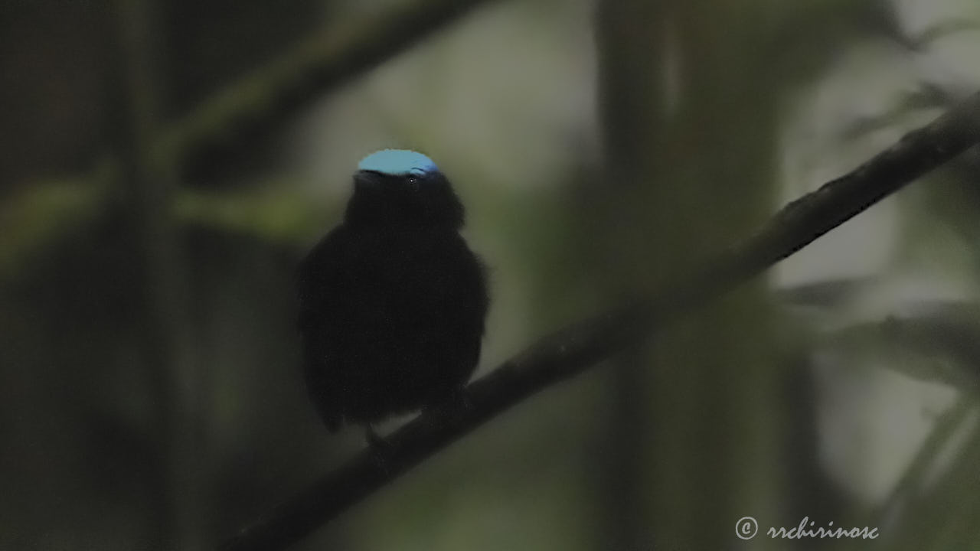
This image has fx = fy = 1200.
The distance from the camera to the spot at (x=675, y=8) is 11.7in.
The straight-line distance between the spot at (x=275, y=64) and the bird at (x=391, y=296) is 2.7in.
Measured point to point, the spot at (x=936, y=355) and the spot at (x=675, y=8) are 4.2in apart.
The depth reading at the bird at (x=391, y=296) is 11.0in.
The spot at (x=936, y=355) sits 11.3in from the camera.
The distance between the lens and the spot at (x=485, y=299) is 11.3in.
